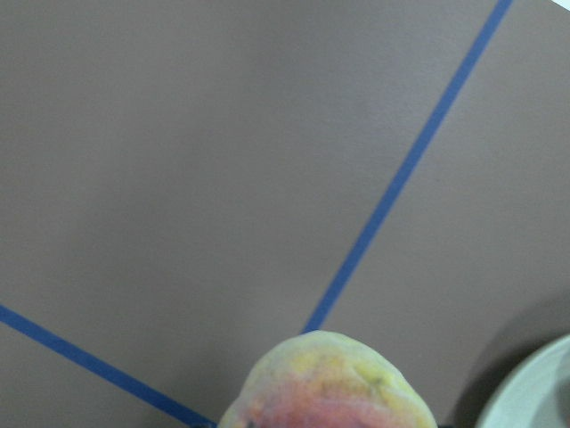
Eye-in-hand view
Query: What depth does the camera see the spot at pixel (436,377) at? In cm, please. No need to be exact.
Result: Roughly 29cm from the viewpoint.
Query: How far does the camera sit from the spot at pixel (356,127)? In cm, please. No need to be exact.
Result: 30cm from the camera.
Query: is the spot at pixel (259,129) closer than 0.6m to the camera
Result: yes
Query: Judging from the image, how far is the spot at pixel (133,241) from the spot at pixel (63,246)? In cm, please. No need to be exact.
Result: Approximately 5cm.
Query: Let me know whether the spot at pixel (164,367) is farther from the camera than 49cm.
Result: no
